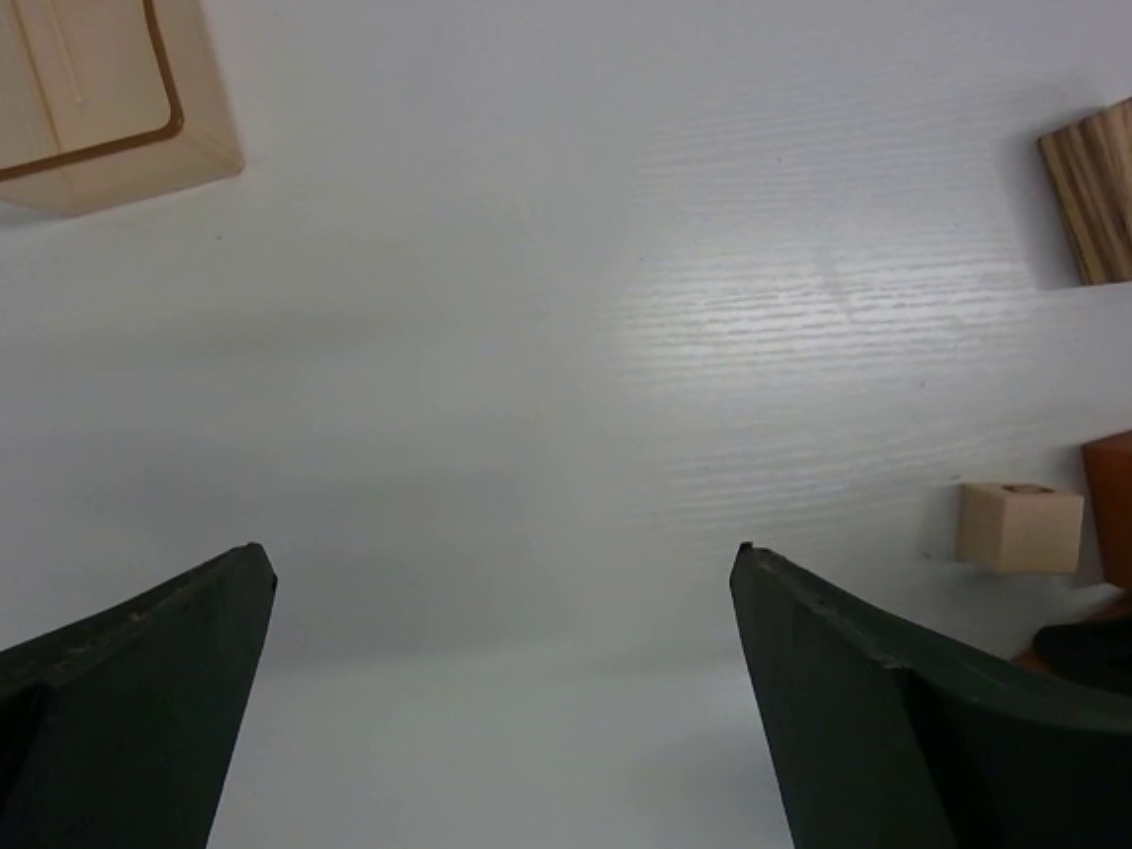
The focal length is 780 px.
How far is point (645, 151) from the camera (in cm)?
28.7
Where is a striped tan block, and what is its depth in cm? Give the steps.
Position in the image: (1101, 159)
Edge pixels: (1099, 114), (1099, 282)
Size in the image = 282 - 114 = 168 px
Physical size ≈ 5.9 cm
Depth = focal length × physical size / size in the image = 780 × 5.9 / 168 = 27.4 cm
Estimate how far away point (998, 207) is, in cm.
29.1
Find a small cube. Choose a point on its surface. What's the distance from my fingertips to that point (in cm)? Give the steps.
Where the fingertips would meet: at (497, 564), depth ≈ 14.9 cm
Small cube: at (1016, 526), depth ≈ 27.9 cm
Forward = object depth - fingertip depth = 27.9 - 14.9 = 13.0 cm
Right of the fingertips ≈ 18.2 cm
Down from the fingertips ≈ 0.3 cm
Distance = √(forward² + right² + down²) = √(13.0² + 18.2² + 0.3²) = 22.4 cm
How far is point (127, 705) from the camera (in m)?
0.099
